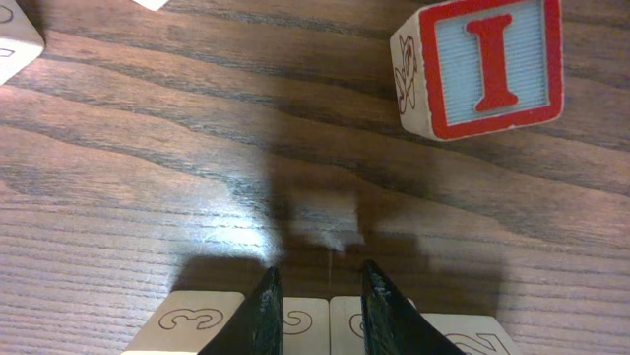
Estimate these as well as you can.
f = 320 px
Operator question: is the cube seen at <477, 47> to the gripper's left in this view? True or false?
=> false
by how far is the cube seen at <477, 47> above or below the gripper axis in the wrist cam image
No need to be exact.
=> 0.07 meters up
